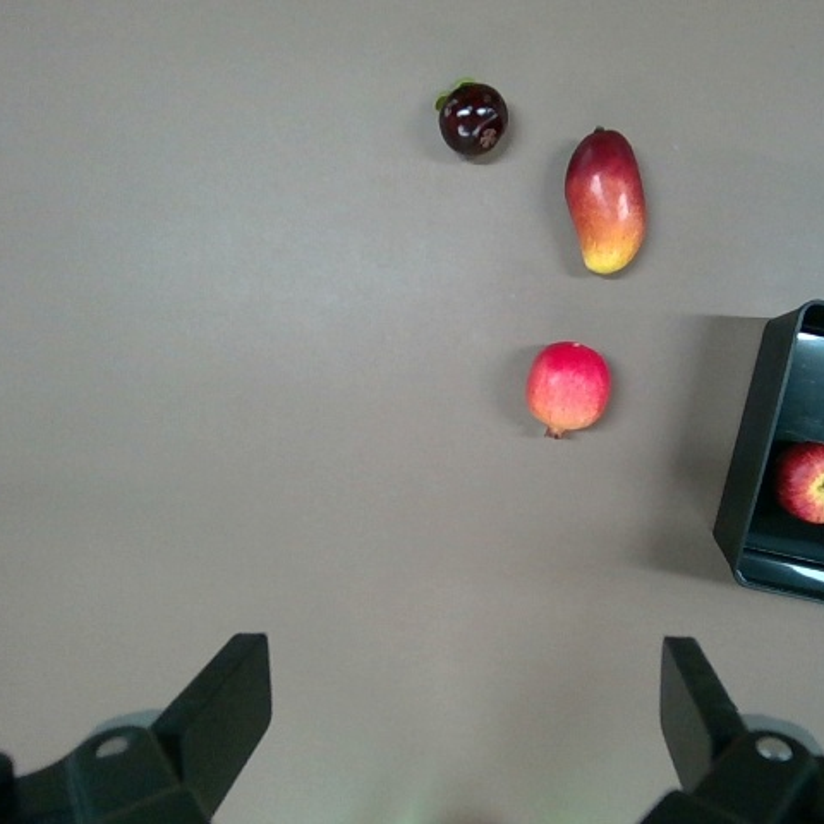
Taking error as where the robot ended minus where it should be, in image x increasing rightward: if it should be at the apple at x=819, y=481 but ended at the dark purple fruit at x=472, y=110, is the error positive or negative? Return JSON.
=> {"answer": "negative"}
If you swept your gaze across the photo from one side edge to the other, which edge, right or left, should you start from to reach the apple as late as possible? Return JSON.
=> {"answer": "left"}
Reading the photo row by row from the bottom, which of the apple or the dark purple fruit at x=472, y=110 would you reach first? Return JSON.
=> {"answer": "the apple"}
Ranking the objects by how close they appear to the image's bottom edge, closest first, does the dark purple fruit at x=472, y=110 rank above the apple? Return JSON.
=> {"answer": "no"}
